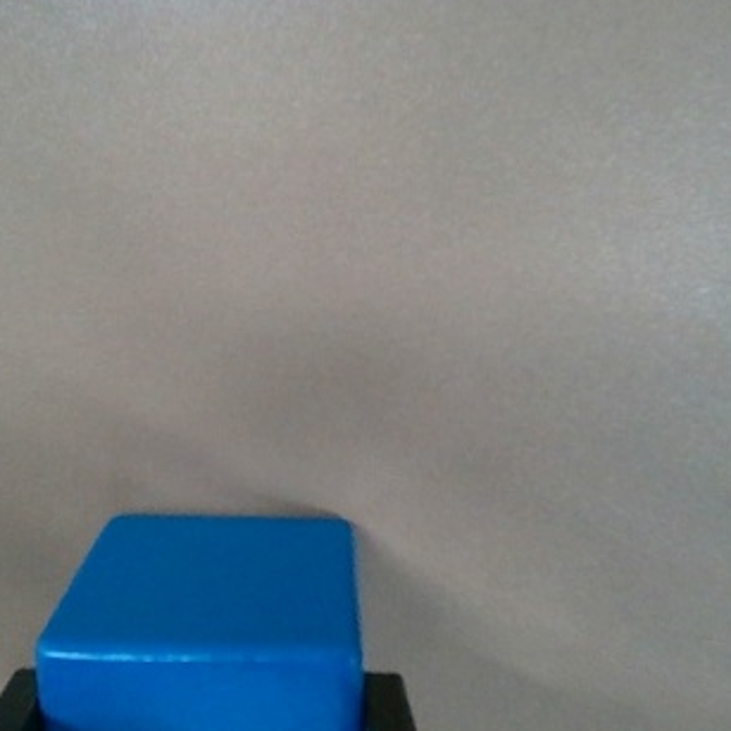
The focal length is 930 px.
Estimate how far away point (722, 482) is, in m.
0.17
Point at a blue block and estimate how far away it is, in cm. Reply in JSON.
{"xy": [198, 653], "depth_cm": 13.6}
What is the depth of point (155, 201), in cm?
16.5
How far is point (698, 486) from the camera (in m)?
0.17
